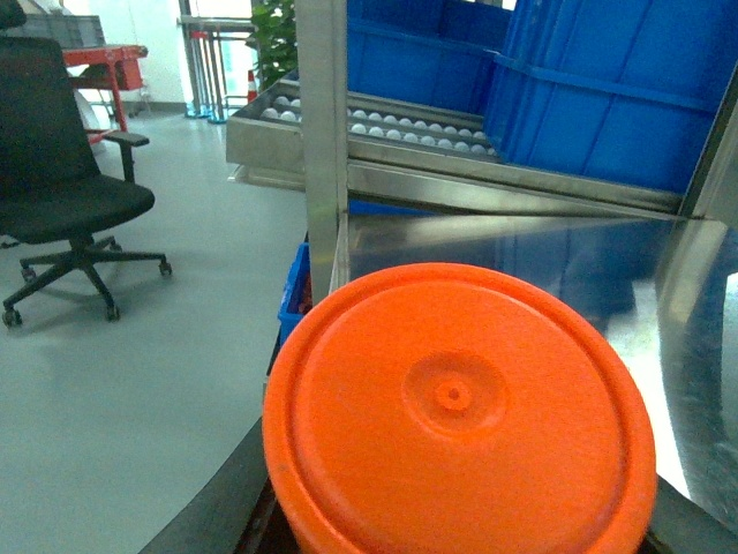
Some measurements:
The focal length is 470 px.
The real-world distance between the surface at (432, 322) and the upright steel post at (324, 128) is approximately 0.659m.
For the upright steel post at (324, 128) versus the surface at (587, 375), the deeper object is the upright steel post at (324, 128).
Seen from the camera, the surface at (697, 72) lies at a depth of 0.718m.
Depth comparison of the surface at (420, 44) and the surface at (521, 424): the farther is the surface at (420, 44).
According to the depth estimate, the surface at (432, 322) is 0.066m from the camera.
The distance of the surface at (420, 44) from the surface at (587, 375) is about 1.204m.
